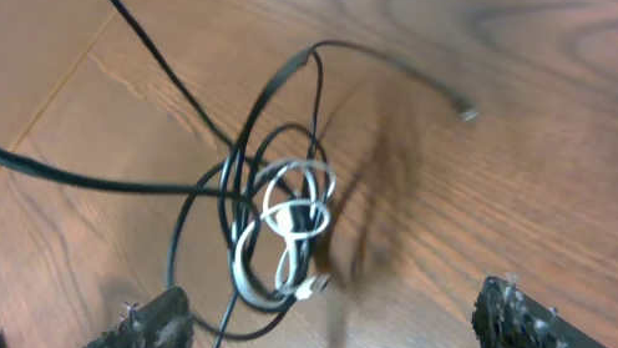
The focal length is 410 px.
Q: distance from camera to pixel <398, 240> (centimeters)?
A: Around 34.0 centimeters.
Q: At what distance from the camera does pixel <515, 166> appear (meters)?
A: Roughly 0.316 meters from the viewpoint.
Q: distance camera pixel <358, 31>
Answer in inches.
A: Approximately 18.3 inches.
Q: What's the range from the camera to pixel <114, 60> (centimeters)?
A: Roughly 74.6 centimeters from the viewpoint.
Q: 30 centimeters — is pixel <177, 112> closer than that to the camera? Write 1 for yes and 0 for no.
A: 0
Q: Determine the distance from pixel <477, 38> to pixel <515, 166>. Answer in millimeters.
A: About 140 millimeters.
